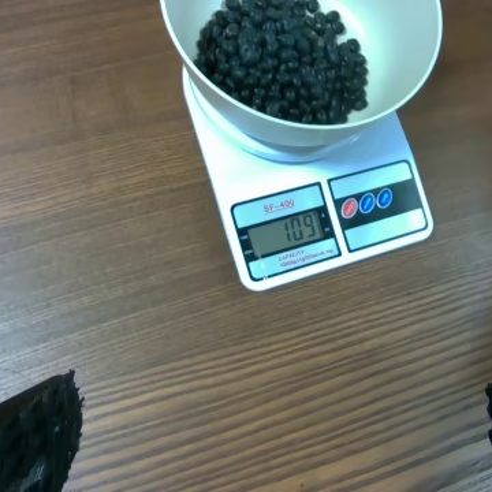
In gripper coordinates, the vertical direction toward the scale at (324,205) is down.
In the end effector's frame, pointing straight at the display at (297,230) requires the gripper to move down.
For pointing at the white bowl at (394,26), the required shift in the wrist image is up.
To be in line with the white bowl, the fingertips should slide 6.8 cm to the right.
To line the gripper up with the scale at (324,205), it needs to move 2.0 cm to the right.
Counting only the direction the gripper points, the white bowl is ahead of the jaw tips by 27.4 cm.
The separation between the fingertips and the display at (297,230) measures 22.3 cm.
